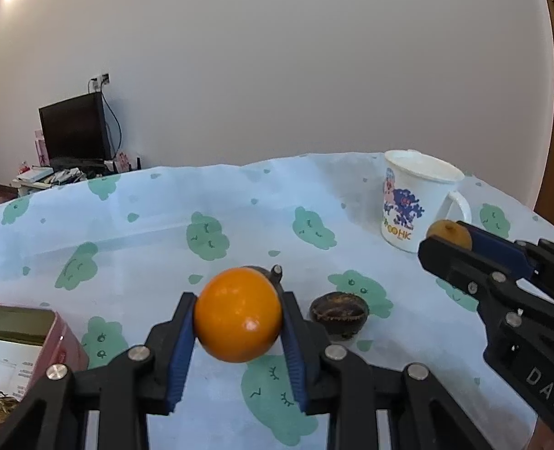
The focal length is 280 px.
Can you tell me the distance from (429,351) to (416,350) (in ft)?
0.040

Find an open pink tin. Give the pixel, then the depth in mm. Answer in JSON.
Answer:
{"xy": [62, 342], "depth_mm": 122}

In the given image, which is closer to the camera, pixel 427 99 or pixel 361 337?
pixel 361 337

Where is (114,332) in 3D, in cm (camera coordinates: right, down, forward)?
(-12.2, 8.3, 17.5)

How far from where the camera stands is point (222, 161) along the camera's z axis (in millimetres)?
1372

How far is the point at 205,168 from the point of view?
332 mm

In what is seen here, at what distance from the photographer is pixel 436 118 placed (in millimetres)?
1006

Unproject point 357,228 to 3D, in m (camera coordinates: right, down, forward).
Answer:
(0.099, 0.004, 0.332)

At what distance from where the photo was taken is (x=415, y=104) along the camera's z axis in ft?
3.307

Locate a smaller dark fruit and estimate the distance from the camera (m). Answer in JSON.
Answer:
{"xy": [340, 312], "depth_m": 0.183}

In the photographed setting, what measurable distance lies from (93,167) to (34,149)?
1.211 m

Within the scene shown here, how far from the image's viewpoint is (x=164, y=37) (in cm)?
111.7

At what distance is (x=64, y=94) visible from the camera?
142.3 cm

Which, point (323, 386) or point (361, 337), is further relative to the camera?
point (361, 337)

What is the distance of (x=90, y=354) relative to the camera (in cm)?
15.4

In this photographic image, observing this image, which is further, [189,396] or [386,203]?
[386,203]

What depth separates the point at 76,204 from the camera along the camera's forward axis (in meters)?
0.264

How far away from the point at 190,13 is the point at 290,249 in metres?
1.364

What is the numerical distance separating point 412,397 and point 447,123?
1280 millimetres
